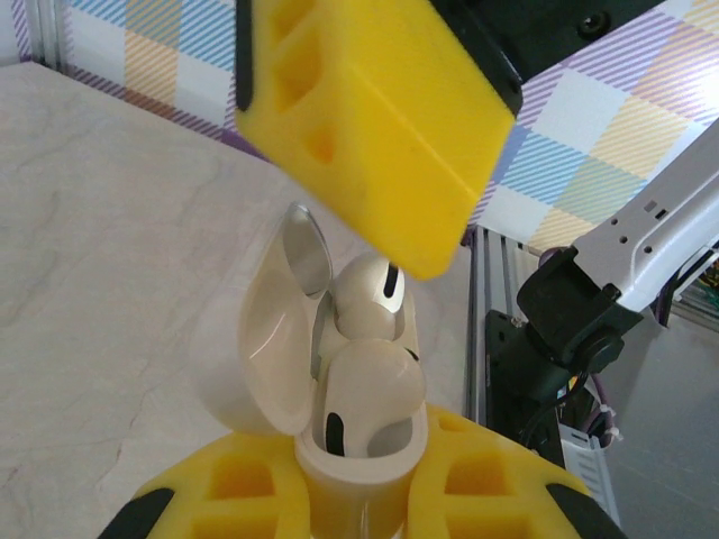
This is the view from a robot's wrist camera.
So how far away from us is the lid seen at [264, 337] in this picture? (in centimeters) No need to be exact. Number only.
6
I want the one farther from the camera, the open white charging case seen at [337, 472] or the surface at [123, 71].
surface at [123, 71]
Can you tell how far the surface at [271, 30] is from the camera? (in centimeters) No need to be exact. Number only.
7
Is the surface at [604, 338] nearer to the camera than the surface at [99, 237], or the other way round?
surface at [604, 338]
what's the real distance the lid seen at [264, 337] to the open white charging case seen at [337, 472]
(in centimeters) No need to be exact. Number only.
2
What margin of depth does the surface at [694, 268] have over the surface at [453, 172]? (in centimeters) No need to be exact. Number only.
56
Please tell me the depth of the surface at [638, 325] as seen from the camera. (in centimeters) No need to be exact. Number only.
62
